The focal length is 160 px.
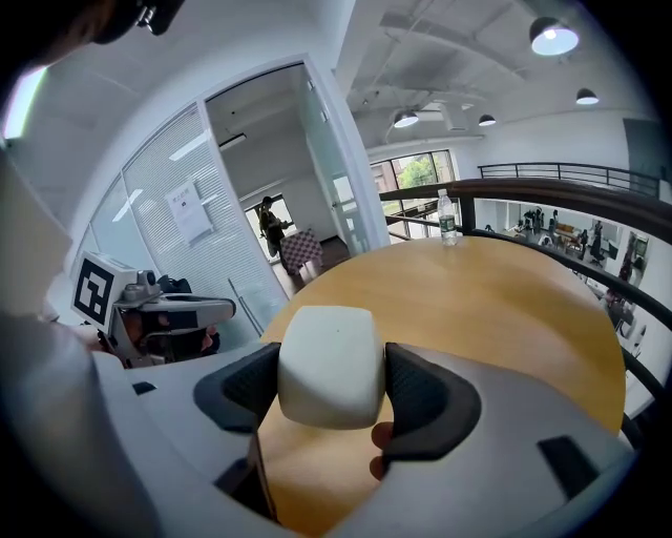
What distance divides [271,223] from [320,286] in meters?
2.643

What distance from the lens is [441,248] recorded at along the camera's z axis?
579 millimetres

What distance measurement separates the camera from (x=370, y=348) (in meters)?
0.074

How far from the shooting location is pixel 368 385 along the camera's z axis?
6.4cm

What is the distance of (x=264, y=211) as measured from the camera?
281.7 cm

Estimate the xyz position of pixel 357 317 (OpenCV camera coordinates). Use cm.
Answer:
(1.3, 3.0, 8.9)

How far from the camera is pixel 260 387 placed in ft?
0.207

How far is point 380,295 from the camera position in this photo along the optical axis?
0.472 metres

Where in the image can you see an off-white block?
(328, 364)

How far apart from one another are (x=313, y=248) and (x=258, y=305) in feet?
5.410

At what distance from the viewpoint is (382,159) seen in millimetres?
3830

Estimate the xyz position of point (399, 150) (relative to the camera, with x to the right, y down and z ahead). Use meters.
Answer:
(1.801, -3.225, 3.695)

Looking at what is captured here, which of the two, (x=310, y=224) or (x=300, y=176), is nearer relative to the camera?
(x=300, y=176)

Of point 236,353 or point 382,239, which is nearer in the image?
point 236,353

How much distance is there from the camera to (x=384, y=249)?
0.779m

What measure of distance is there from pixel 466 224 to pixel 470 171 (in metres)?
5.483

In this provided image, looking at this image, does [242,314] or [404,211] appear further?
[404,211]

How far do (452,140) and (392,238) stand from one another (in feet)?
16.907
